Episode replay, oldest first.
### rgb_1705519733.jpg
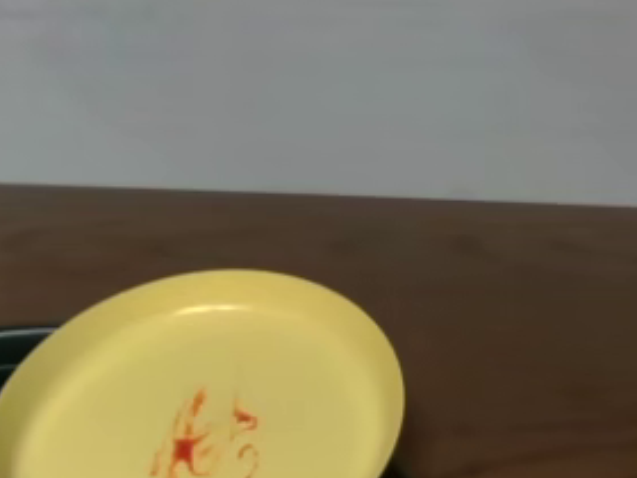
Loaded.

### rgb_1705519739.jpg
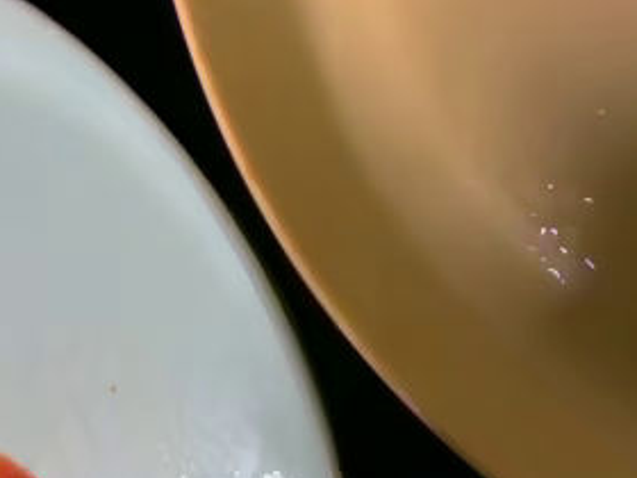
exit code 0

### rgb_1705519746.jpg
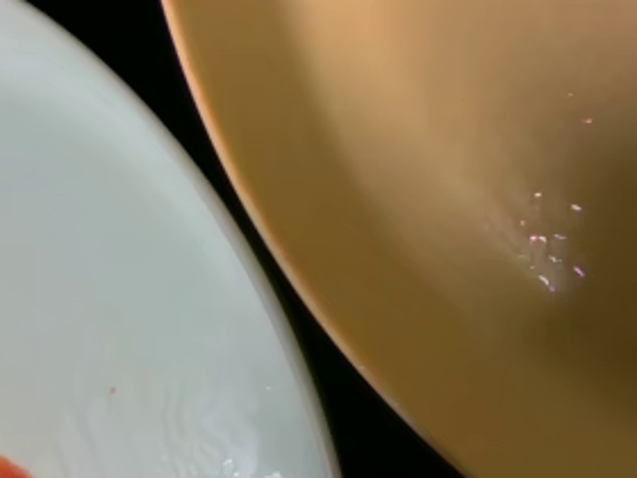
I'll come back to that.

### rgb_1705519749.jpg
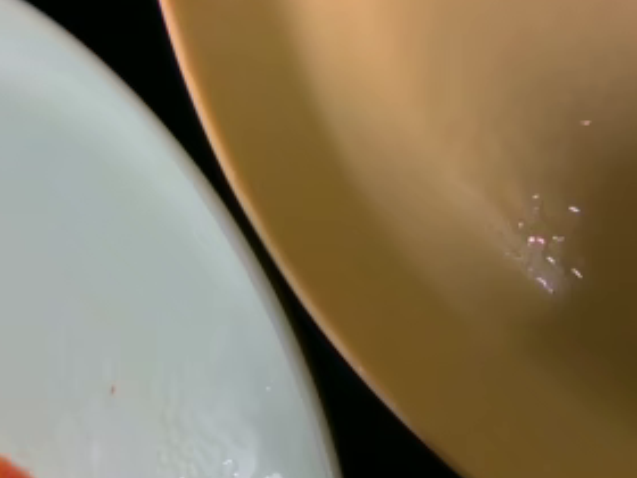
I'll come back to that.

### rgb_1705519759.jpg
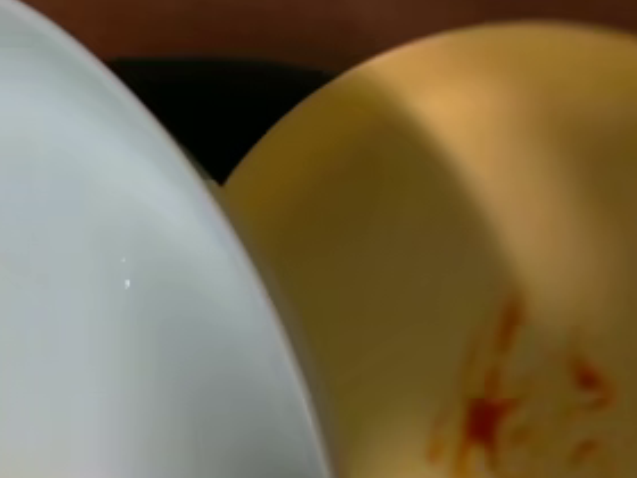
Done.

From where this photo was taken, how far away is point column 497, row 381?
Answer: 7.6 inches
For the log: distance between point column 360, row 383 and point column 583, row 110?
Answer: 3.7 inches
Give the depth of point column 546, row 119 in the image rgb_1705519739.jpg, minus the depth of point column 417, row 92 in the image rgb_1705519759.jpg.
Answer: -4.7 inches
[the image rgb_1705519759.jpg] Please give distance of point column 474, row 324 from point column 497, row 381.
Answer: 0.6 inches
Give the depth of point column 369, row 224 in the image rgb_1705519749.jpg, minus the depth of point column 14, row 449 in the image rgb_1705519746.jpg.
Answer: -1.2 inches
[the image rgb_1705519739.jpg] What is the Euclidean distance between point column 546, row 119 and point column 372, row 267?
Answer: 1.0 inches
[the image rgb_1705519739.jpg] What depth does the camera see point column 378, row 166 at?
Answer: 3.4 inches
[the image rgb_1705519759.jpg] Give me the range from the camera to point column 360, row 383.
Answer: 7.8 inches
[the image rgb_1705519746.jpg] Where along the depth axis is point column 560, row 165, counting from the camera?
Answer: 3.2 inches
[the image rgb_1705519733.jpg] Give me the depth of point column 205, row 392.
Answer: 13.4 inches
